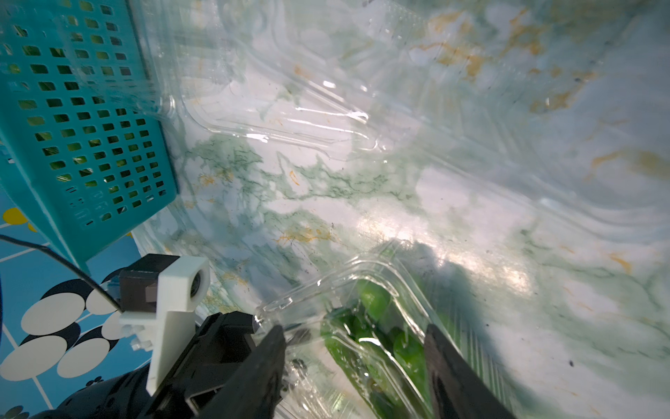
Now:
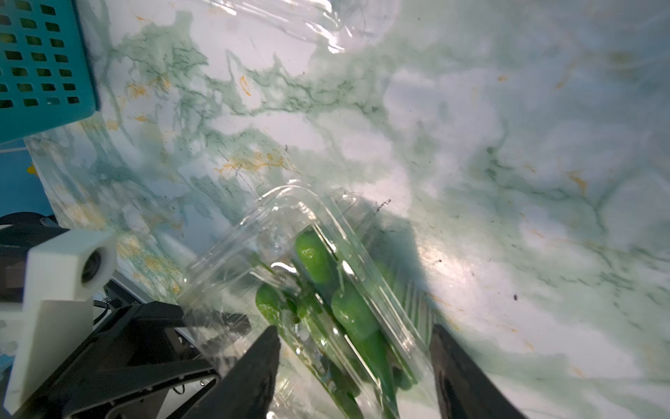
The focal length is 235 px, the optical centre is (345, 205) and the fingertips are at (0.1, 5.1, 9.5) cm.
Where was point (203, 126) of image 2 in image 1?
[261, 207]
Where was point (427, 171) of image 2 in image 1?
[464, 247]
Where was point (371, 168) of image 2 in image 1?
[410, 243]
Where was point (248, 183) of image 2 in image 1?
[302, 251]
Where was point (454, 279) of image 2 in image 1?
[503, 342]
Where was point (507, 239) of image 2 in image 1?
[554, 310]
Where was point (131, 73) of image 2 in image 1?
[202, 168]
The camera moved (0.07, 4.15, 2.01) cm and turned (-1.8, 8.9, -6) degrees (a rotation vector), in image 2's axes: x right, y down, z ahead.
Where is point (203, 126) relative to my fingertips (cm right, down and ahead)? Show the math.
Match in image 1: (261, 207)
Lens distortion: small, but non-square pixels can throw off triangulation
Depth by eye ~ 17.7 cm
Right of the camera ~ -10.8 cm
Down from the camera ~ -5.6 cm
Offset = (right, down, depth) - fingertips = (-10.8, -5.6, 17.7) - (0.1, 5.1, 9.5) = (-10.9, -10.7, 8.2) cm
Would closing now pinch that exact spot? no
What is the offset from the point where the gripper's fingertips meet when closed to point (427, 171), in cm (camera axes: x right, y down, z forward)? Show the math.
Match in image 1: (464, 247)
Lens distortion: small
Without the rotation = (464, 247) rotated by (1.8, -8.9, 6) degrees = (416, 247)
Parallax in y = 247 - 171 = 76 px
Pixels from centre = 247 - 205 = 42 px
Depth = (focal length * move down - pixels from centre * move ahead) / parallax = (235 * 4.15 - 42 * 2.01) / 76 = (975.25 - 84.42) / 76 = 890.83 / 76 = 11.7 cm
Right of the camera = (x - centre x) * depth / focal length = (427 - 345) * 11.7 / 235 = 4.1 cm
Down from the camera = (y - centre y) * depth / focal length = (171 - 205) * 11.7 / 235 = -1.7 cm
Offset = (right, down, depth) - fingertips = (4.1, -1.7, 11.7) - (0.1, 5.1, 9.5) = (4.0, -6.8, 2.2) cm
Would closing now pinch that exact spot? no
